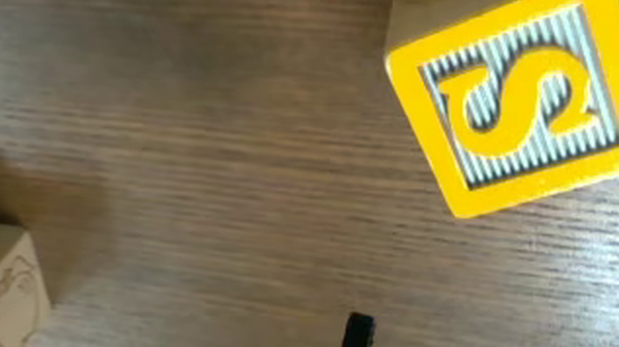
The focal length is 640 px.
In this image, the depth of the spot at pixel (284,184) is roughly 14 centimetres.
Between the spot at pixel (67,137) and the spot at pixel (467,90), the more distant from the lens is the spot at pixel (67,137).
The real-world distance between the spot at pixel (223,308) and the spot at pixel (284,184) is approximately 4 centimetres.
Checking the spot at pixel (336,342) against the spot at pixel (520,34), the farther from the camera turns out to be the spot at pixel (336,342).
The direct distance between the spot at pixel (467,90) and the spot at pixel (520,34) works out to 1 centimetre.
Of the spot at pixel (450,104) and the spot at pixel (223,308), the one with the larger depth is the spot at pixel (223,308).
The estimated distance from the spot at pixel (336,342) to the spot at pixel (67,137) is 8 centimetres.
